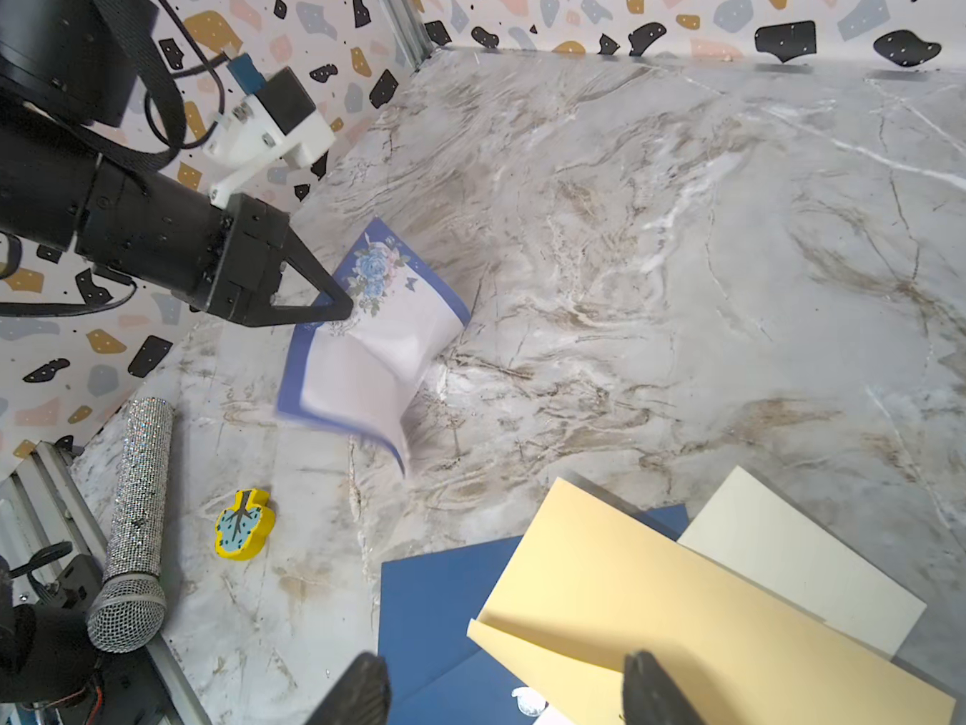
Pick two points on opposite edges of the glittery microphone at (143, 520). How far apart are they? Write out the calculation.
Real size ≈ 23.3 cm
Edge pixels: (119, 652), (166, 401)
Size in pixels = √((166 − 119)² + (652 − 401)²) = 255 px
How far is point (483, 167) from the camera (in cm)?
54.5
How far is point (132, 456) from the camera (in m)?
0.458
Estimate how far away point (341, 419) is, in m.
0.330
